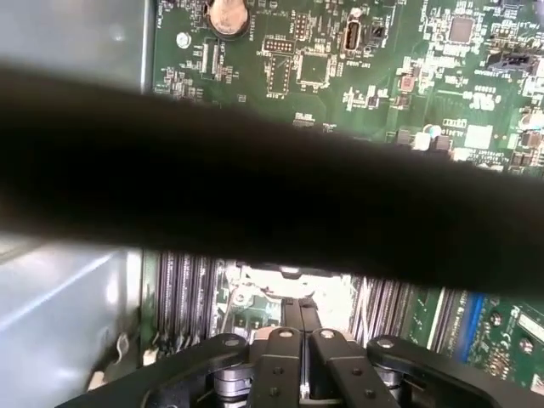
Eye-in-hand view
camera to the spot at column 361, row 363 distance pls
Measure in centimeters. about 10.3 cm
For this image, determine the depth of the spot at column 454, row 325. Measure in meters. about 0.211 m
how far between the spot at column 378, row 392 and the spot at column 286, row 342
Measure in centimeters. about 4.0 cm
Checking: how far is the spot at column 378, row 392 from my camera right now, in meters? about 0.087 m
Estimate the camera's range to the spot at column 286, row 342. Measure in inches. about 4.7 in
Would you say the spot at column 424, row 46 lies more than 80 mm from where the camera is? yes
